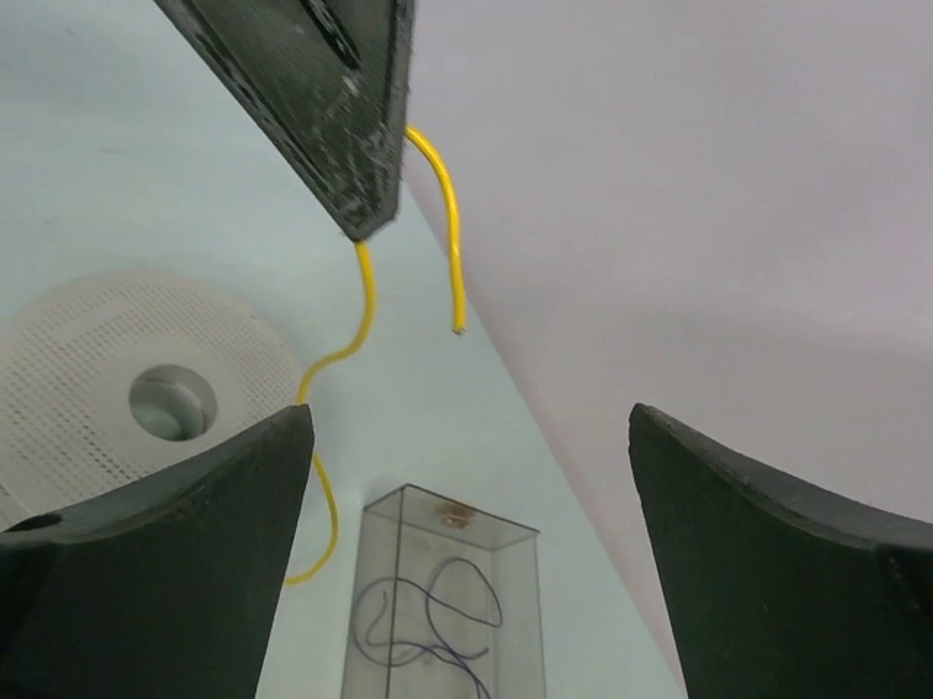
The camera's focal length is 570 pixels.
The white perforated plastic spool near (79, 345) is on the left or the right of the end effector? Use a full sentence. The white perforated plastic spool near (79, 345) lies to the gripper's left.
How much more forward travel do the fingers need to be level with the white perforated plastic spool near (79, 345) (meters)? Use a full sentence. The gripper's remaining advance to be level with the white perforated plastic spool near (79, 345) is 0.14 meters.
